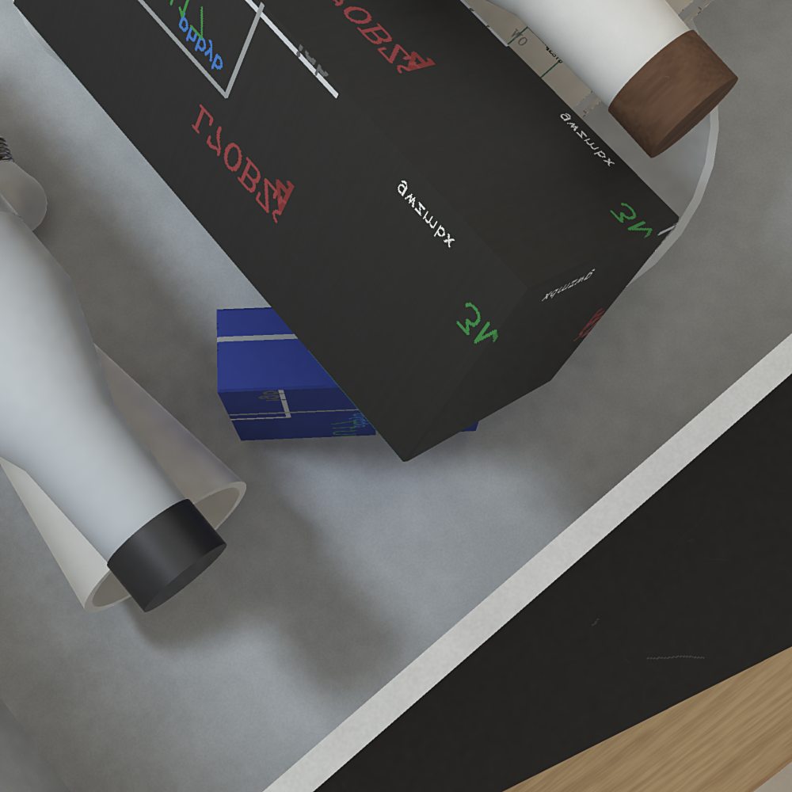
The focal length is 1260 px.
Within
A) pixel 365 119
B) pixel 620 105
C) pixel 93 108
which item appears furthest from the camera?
pixel 93 108

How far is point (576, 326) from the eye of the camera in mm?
353

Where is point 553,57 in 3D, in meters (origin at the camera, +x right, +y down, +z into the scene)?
(0.052, -0.113, 0.418)

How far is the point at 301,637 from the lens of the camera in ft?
1.437

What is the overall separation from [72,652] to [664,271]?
0.838 feet

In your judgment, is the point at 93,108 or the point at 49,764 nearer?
the point at 49,764

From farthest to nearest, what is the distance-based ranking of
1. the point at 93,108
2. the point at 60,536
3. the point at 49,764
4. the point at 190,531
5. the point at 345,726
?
the point at 93,108 → the point at 49,764 → the point at 60,536 → the point at 190,531 → the point at 345,726

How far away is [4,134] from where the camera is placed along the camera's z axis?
48.4cm

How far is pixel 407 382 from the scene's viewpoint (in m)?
0.331

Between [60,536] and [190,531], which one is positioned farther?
[60,536]

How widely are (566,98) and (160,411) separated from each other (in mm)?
169

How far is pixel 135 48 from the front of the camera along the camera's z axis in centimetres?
36.0

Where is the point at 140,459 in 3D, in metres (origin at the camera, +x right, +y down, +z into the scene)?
(-0.073, 0.018, 0.359)

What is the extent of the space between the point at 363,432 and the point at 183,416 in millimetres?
66

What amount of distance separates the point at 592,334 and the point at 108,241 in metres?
0.184

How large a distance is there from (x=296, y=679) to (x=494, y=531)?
3.40 inches

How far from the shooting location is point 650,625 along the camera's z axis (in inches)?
17.46

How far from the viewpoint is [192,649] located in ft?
1.432

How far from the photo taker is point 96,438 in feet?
1.165

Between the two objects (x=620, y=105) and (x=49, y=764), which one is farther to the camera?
(x=49, y=764)

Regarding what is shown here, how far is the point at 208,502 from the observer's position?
0.437 m

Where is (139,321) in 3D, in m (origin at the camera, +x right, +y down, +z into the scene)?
(-0.095, -0.028, 0.466)
